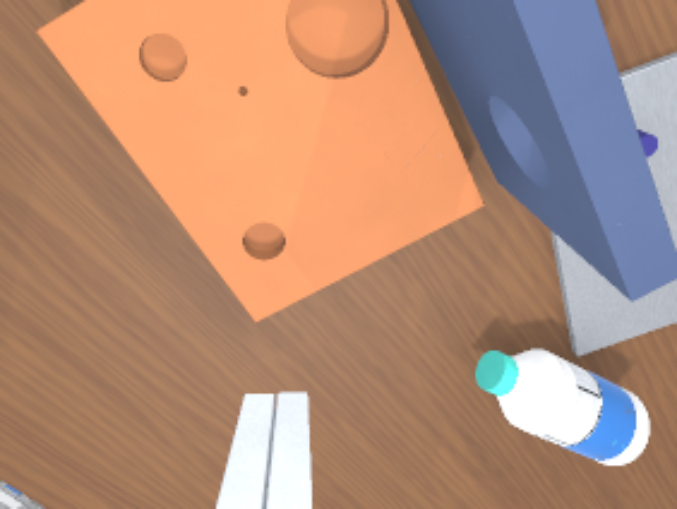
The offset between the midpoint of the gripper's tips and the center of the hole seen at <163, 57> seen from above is 8 cm.
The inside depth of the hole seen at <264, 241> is 1 cm.
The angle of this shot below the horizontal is 60°.
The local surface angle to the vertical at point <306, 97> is 90°.
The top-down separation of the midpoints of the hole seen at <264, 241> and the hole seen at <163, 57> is 11 cm.
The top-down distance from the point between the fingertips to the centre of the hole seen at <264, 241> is 4 cm.
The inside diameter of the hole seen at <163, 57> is 2 cm.
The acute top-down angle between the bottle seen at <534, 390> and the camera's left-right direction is 32°.
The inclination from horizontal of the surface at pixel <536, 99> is 90°.
